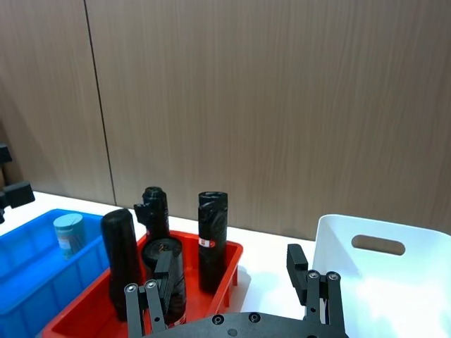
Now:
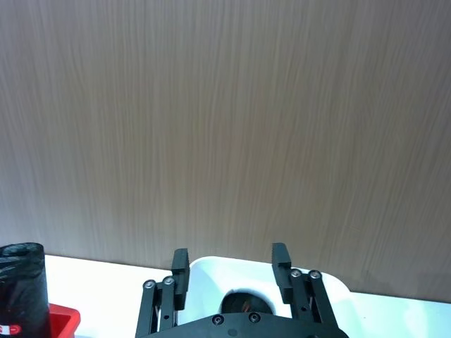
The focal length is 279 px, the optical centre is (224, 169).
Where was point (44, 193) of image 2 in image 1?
[198, 172]
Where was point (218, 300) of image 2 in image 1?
[339, 251]
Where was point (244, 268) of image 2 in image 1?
[362, 225]
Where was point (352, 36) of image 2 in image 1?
out of view
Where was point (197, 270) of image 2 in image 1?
[325, 224]
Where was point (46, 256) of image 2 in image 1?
[193, 221]
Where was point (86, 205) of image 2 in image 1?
[227, 181]
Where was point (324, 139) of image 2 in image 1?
[431, 124]
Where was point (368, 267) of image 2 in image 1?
out of view
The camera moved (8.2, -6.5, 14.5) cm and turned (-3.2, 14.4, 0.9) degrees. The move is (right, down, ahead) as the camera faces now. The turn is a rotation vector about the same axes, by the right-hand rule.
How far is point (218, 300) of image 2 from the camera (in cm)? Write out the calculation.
In image 1: (339, 251)
Lens distortion: small
Corrected for the turn = (339, 251) rotated by (3.2, -14.4, -0.9) degrees = (263, 228)
Shift in y = 228 − 300 = -72 px
Pixels from centre = 228 − 169 = 59 px
Depth = (focal length × move down − pixels from centre × move ahead) / shift = (279 × (-6.5) − 59 × 14.5) / (-72) = (-1813.5 − 855.5) / (-72) = -2669 / (-72) = 37.1 cm
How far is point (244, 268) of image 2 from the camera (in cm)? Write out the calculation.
In image 1: (362, 225)
Lens distortion: small
Corrected for the turn = (362, 225) rotated by (3.2, -14.4, -0.9) degrees = (283, 203)
Shift in y = 203 − 268 = -65 px
Pixels from centre = 203 − 169 = 34 px
Depth = (focal length × move down − pixels from centre × move ahead) / shift = (279 × (-6.5) − 34 × 14.5) / (-65) = (-1813.5 − 493) / (-65) = -2306.5 / (-65) = 35.5 cm
